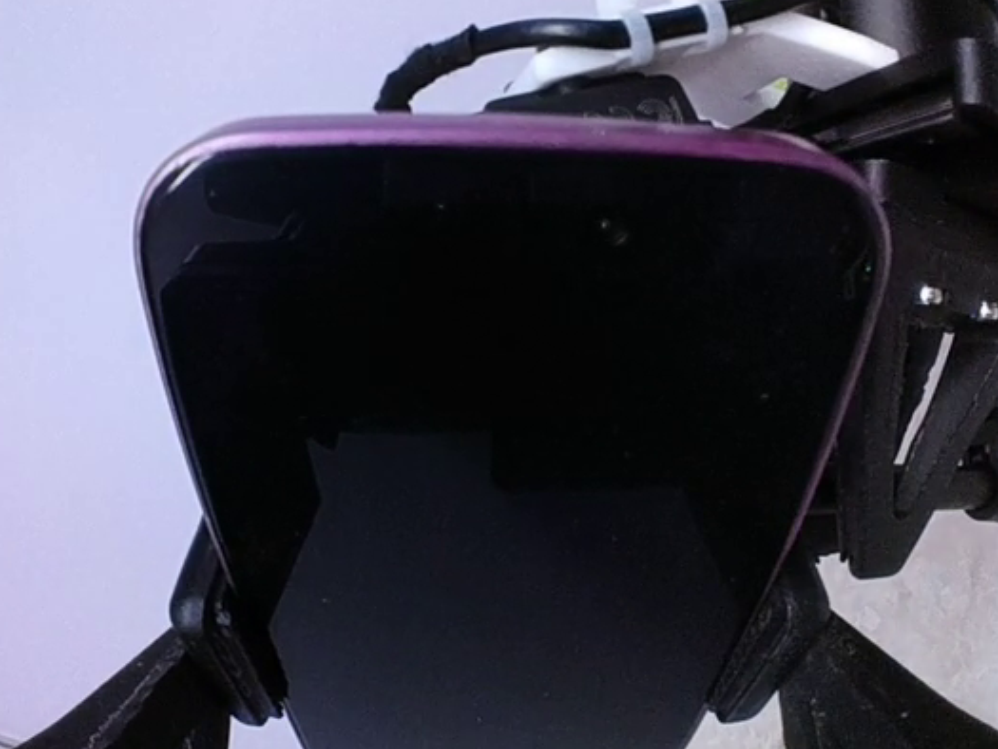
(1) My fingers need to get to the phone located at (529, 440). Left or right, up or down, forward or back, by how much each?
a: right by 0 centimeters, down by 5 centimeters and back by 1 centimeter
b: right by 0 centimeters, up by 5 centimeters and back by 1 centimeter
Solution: b
